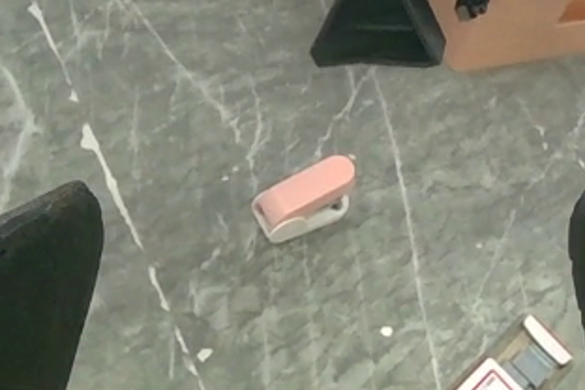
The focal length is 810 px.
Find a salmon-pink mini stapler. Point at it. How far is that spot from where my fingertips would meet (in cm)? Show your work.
Where the fingertips would meet: pixel (332, 198), depth ≈ 14.9 cm
Salmon-pink mini stapler: pixel (304, 205), depth ≈ 49.9 cm
Ahead = object depth − fingertip depth = 49.9 − 14.9 = 35.0 cm
Right of the fingertips ≈ -3.1 cm
Down from the fingertips ≈ 4.6 cm
Straight-line distance = √(ahead² + right² + down²) = √(35.0² + (-3.1)² + 4.6²) = 35.4 cm
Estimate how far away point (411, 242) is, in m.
0.548
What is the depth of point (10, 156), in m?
0.508
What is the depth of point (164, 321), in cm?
46.7
